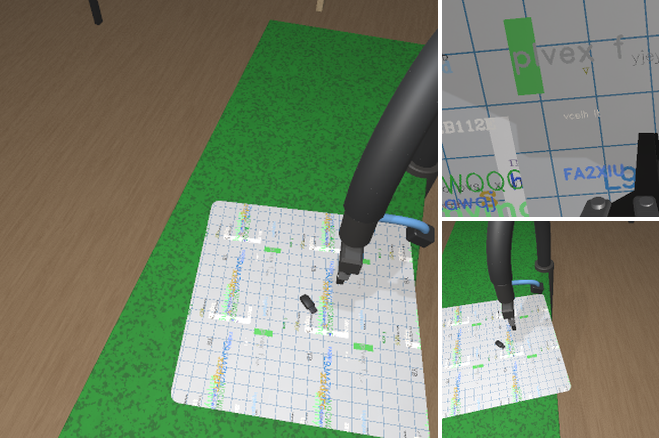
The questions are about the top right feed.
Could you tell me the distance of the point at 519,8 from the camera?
0.175 m

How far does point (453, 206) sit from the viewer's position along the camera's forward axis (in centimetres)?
21.9

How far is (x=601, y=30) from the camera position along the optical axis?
0.172 m

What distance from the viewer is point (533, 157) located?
0.201 m

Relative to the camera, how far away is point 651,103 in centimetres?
18.0

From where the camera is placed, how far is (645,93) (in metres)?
0.179

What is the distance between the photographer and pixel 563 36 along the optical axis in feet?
0.578

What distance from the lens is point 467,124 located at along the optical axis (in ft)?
0.657
